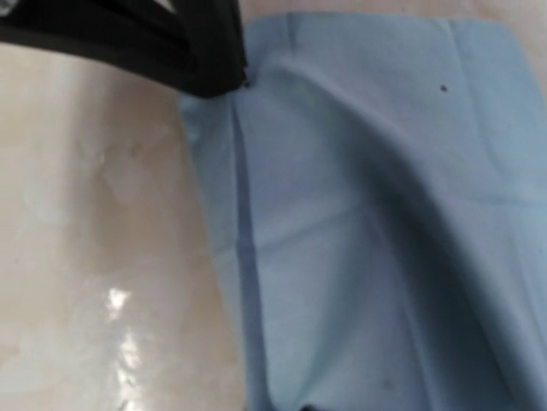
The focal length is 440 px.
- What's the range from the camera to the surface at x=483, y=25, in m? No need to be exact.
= 0.14
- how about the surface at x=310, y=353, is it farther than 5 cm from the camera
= yes
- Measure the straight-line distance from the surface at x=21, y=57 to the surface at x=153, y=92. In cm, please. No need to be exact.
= 6
